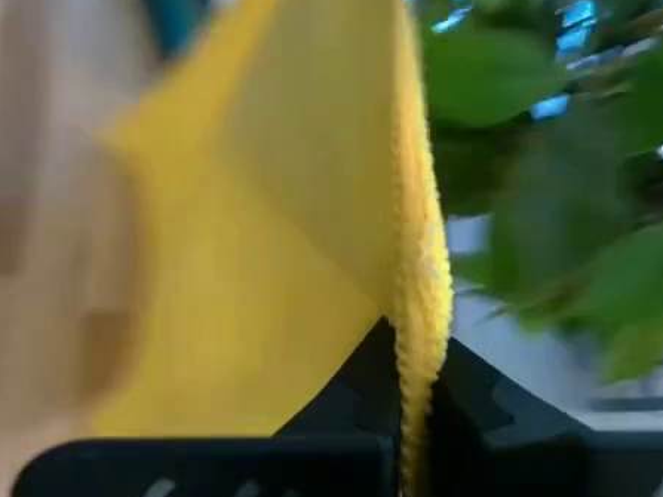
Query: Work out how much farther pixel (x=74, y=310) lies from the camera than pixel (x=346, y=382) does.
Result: Just about 31.1 cm.
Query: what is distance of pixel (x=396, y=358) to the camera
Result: Maybe 8.2 cm.
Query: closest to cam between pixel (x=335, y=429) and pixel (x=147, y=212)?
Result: Pixel (x=335, y=429) is nearer the lens.
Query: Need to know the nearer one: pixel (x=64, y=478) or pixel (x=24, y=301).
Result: Pixel (x=64, y=478) is closer.
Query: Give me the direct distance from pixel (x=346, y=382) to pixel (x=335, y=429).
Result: About 1.4 cm apart.
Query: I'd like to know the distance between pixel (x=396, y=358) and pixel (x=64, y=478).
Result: Around 5.5 cm, point to point.
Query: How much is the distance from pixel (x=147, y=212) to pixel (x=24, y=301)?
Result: approx 12.3 cm
